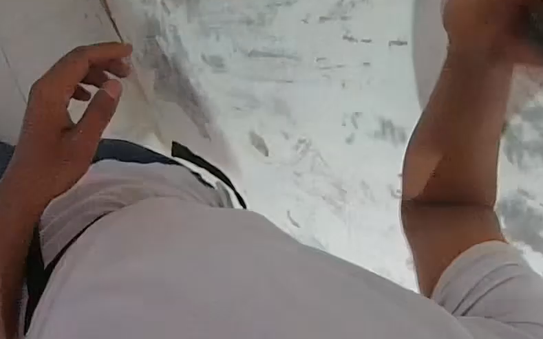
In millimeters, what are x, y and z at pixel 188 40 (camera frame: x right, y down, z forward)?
(-182, -275, 871)

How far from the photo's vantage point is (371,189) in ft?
2.180

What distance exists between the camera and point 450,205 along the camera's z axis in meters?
0.387

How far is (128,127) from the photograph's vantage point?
1401mm

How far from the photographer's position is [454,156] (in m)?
0.343

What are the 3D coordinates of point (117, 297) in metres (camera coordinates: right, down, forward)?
(-0.101, 0.082, 0.254)

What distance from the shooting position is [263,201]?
3.295 ft

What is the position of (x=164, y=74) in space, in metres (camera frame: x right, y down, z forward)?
(-0.282, -0.249, 1.071)

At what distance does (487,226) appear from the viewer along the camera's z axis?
0.363m

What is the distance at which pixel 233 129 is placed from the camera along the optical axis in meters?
0.923

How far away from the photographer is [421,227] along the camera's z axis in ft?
1.309

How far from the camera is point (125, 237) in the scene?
30.5 cm
